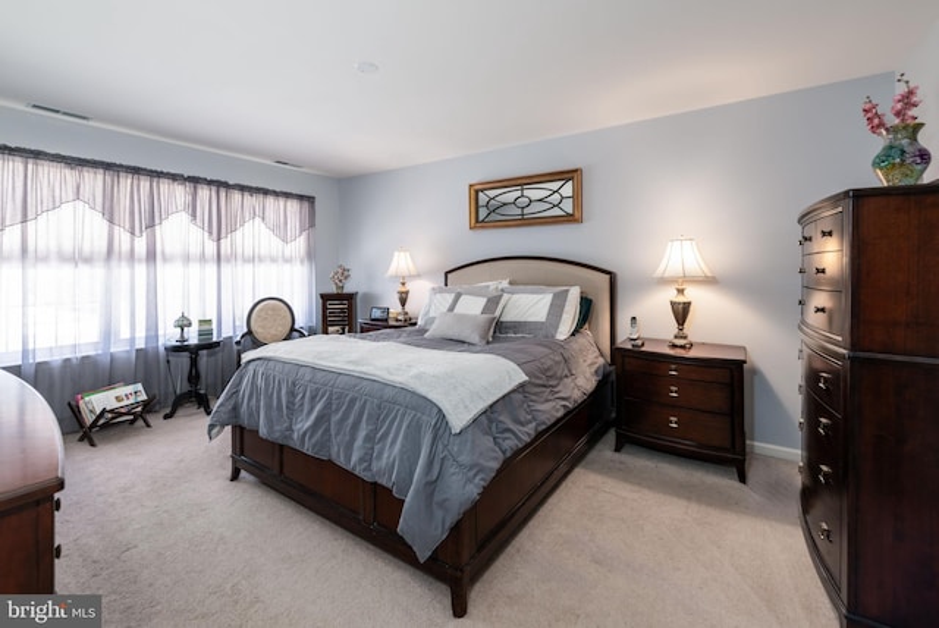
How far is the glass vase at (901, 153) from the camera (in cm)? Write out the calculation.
Edge pixels: (901, 124), (901, 185)
Real size ≈ 23.3 cm
Size in pixels = 185 − 124 = 61 px
Focal length ≈ 420 px
Distance from the camera = focal length × real size / size in pixels = 420 × 23.3 / 61 = 160.4 cm
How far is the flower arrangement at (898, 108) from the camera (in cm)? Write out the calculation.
Edge pixels: (861, 113), (918, 91)
Real size ≈ 24.0 cm
Size in pixels = √((918 − 861)² + (113 − 91)²) = 61 px
Distance from the camera = focal length × real size / size in pixels = 420 × 24.0 / 61 = 165.2 cm
